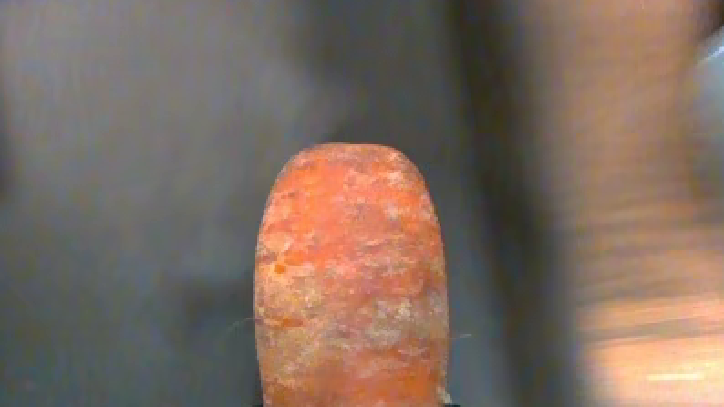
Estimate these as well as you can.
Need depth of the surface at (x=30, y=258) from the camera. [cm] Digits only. 11.8
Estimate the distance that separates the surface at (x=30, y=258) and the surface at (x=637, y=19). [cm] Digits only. 14.9
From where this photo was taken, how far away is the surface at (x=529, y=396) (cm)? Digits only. 12.2
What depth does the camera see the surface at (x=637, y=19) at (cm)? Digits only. 14.8
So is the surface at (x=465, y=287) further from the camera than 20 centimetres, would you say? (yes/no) no
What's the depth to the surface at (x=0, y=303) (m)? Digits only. 0.115
